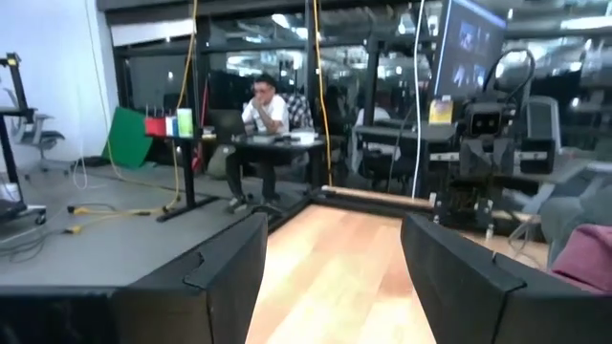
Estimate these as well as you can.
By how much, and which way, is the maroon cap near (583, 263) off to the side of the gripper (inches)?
right: 8
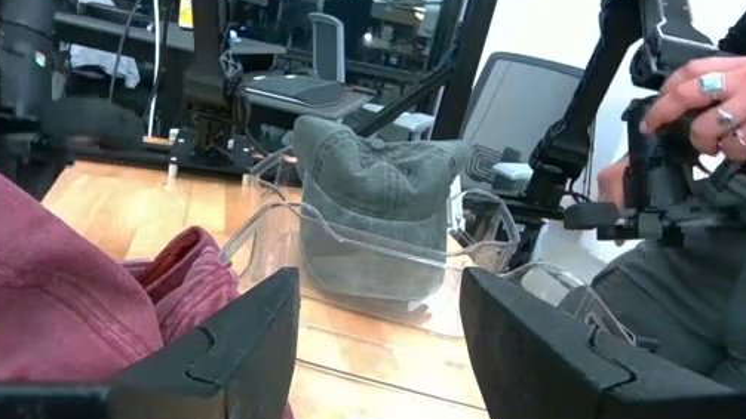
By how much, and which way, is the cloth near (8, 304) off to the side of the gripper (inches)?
left: 6
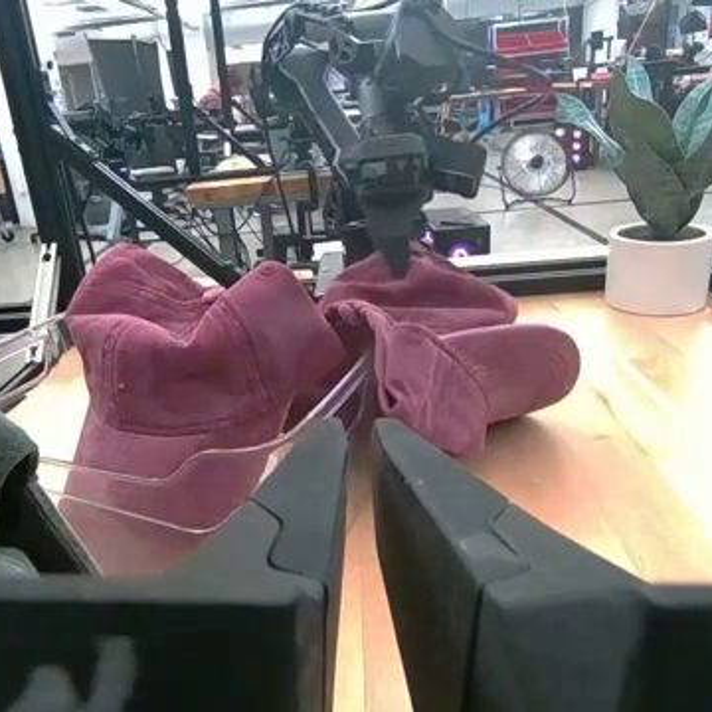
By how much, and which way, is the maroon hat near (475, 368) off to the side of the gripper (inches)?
right: 4
